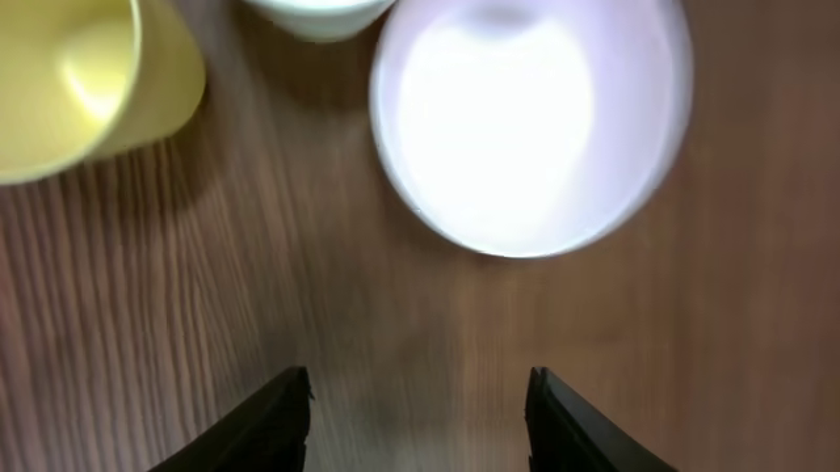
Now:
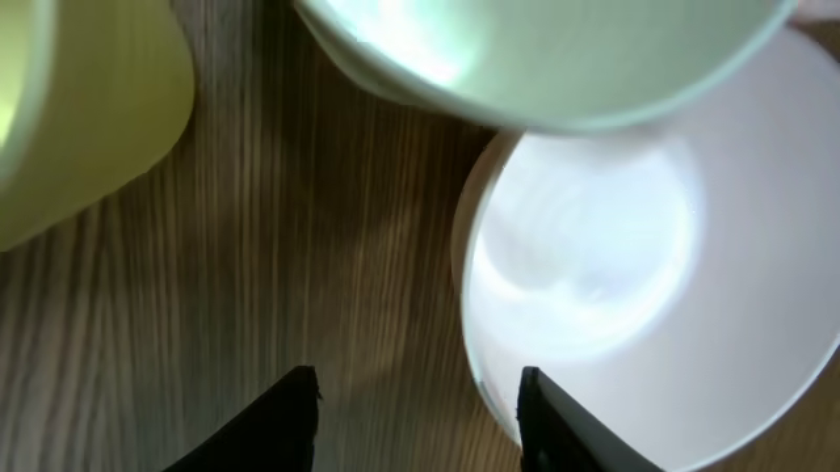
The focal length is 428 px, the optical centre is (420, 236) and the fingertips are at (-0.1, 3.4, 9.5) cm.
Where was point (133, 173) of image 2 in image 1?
[180, 123]
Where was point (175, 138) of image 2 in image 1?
[198, 98]
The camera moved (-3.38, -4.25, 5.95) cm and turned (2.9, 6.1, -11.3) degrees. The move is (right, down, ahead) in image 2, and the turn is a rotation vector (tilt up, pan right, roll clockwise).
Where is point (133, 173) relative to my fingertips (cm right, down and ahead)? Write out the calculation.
In image 1: (180, 123)
Lens distortion: small
Without the rotation = (180, 123) rotated by (-2.9, -6.1, 11.3) degrees = (148, 88)
Parallax in y = 88 - 173 = -85 px
Pixels from centre = 88 - 236 = -148 px
Depth = (focal length * move down - pixels from centre * move ahead) / parallax = (428 * (-4.25) - (-148) * 5.95) / (-85) = (-1819 - (-880.6)) / (-85) = -938.4 / (-85) = 11.0 cm
Right of the camera = (x - centre x) * depth / focal length = (133 - 420) * 11.0 / 428 = -7.4 cm
Down from the camera = (y - centre y) * depth / focal length = (173 - 236) * 11.0 / 428 = -1.6 cm
From the fingertips = (right, down, depth) - fingertips = (-7.4, -1.6, 11.0) - (-0.1, 3.4, 9.5) = (-7.3, -5.0, 1.5) cm
Would closing now pinch that exact spot? no
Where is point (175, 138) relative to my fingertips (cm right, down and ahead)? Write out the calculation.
In image 1: (198, 98)
Lens distortion: small
Without the rotation = (198, 98) rotated by (-2.9, -6.1, 11.3) degrees = (173, 67)
Parallax in y = 67 - 138 = -71 px
Pixels from centre = 67 - 236 = -169 px
Depth = (focal length * move down - pixels from centre * move ahead) / parallax = (428 * (-4.25) - (-169) * 5.95) / (-71) = (-1819 - (-1005.55)) / (-71) = -813.45 / (-71) = 11.5 cm
Right of the camera = (x - centre x) * depth / focal length = (175 - 420) * 11.5 / 428 = -6.6 cm
Down from the camera = (y - centre y) * depth / focal length = (138 - 236) * 11.5 / 428 = -2.6 cm
From the fingertips = (right, down, depth) - fingertips = (-6.6, -2.6, 11.5) - (-0.1, 3.4, 9.5) = (-6.5, -6.0, 2.0) cm
Would closing now pinch that exact spot? no
